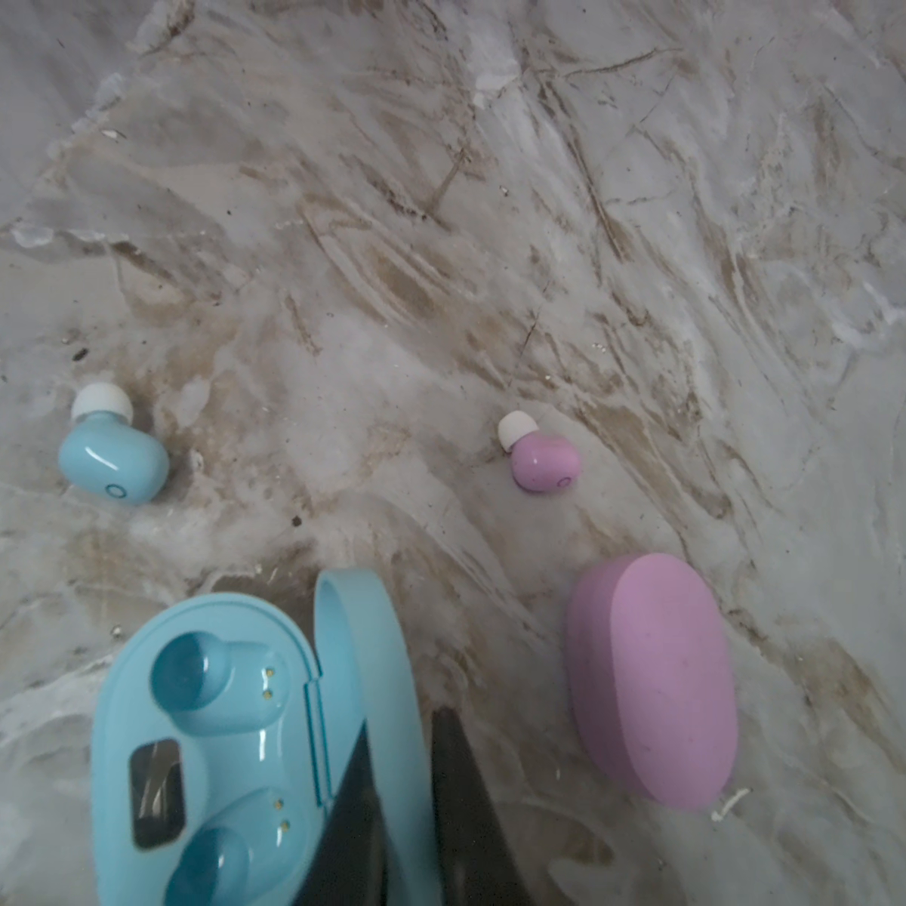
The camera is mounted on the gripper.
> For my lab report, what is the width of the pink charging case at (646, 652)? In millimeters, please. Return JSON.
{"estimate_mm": 44}
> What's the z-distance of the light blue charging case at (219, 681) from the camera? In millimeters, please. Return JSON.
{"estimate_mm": 98}
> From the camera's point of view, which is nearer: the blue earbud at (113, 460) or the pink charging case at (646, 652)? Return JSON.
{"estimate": "blue earbud"}
